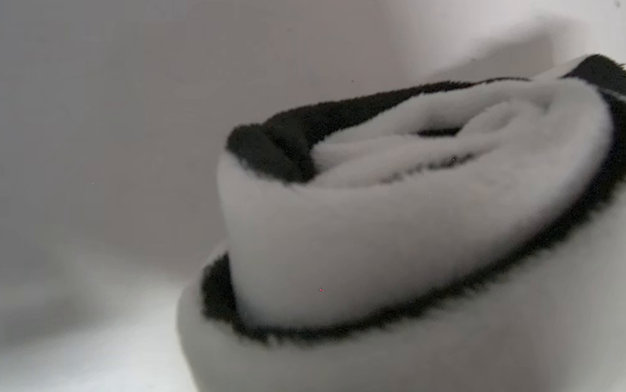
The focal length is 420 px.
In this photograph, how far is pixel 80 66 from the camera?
11.2 cm

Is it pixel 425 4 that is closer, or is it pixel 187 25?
pixel 187 25

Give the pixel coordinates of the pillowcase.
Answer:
(377, 279)

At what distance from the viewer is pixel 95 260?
118mm

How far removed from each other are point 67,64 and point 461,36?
133 mm

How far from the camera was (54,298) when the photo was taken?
11.5 centimetres

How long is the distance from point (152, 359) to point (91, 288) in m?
0.027

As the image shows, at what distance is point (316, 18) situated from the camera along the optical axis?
13.7 cm

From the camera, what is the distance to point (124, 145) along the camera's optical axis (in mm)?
118

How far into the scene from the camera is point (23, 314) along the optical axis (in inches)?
4.45

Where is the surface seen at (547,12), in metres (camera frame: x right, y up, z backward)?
(0.100, 0.073, -0.178)

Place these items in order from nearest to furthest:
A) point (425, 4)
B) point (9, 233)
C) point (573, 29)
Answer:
1. point (9, 233)
2. point (425, 4)
3. point (573, 29)

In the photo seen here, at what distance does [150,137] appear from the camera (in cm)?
12.0

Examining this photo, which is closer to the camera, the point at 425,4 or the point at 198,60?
the point at 198,60

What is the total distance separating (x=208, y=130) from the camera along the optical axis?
0.414 ft

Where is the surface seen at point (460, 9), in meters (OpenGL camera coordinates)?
(0.056, 0.066, -0.159)

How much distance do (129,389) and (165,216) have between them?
0.158 ft

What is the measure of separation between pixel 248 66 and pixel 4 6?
6.1 cm
